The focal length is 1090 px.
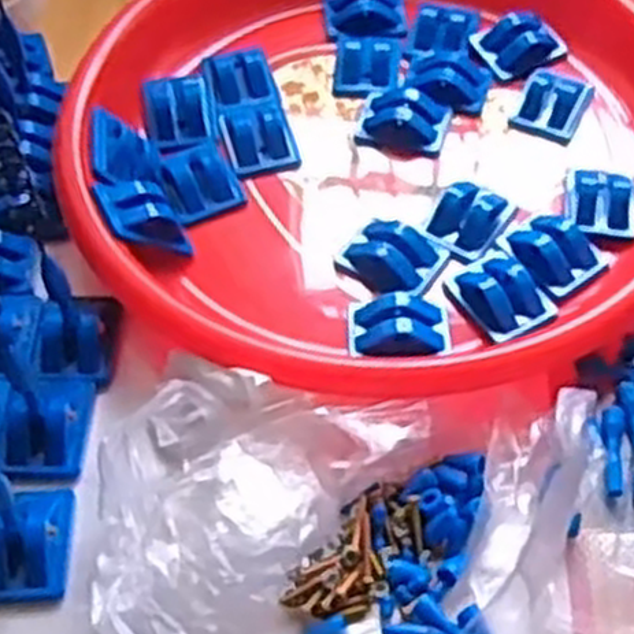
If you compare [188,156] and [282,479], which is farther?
[188,156]

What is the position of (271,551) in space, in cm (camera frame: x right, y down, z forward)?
(-1.6, 8.3, 38.8)

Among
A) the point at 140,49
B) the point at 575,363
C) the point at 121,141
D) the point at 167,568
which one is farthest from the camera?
the point at 140,49

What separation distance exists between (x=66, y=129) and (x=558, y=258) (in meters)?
0.24

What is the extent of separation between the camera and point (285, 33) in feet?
1.96

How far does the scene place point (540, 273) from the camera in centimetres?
48.4

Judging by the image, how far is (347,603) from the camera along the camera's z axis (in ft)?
1.31

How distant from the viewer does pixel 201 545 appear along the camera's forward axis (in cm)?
38.6

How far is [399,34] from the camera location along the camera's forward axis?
600mm

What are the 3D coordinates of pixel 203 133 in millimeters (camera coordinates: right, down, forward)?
(-56, -91, 551)

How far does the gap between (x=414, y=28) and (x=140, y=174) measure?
177 mm

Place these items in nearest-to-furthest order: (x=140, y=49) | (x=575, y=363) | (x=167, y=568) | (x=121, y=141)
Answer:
(x=167, y=568) < (x=575, y=363) < (x=121, y=141) < (x=140, y=49)

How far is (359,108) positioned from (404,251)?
101 mm

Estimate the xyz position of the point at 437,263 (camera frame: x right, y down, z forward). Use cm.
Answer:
(5.5, -2.4, 49.2)

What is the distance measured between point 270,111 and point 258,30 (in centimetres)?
7.1

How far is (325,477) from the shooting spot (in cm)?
41.5

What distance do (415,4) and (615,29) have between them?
11.4 cm

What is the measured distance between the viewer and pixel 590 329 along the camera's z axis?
0.46m

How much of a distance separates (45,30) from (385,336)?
0.936 feet

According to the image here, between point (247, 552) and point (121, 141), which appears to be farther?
point (121, 141)

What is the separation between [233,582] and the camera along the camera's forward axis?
377 mm

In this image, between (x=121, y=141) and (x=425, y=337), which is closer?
(x=425, y=337)

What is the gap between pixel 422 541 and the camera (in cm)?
41.3
